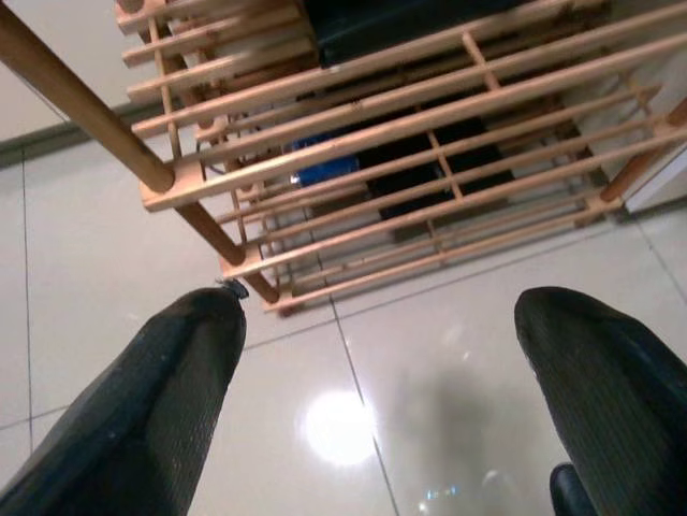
The z-distance from the camera to the spot at (331, 419) is 27.8 in.
From where the picture was taken, the spot at (522, 227) is about 29.7 in away.
The spot at (264, 413) lies at a distance from the spot at (638, 238) of about 27.3 in.
The actual distance between the spot at (551, 332) and the spot at (522, 227) is close to 28.5 in.
From where the picture was taken, the spot at (638, 238) is about 28.7 in away.
Out of the spot at (264, 413) and the spot at (371, 108), closest to the camera is the spot at (371, 108).
Measured from the camera, the spot at (477, 485) is 25.4 in away.
The photo places the spot at (551, 332) at a depth of 3.4 in.
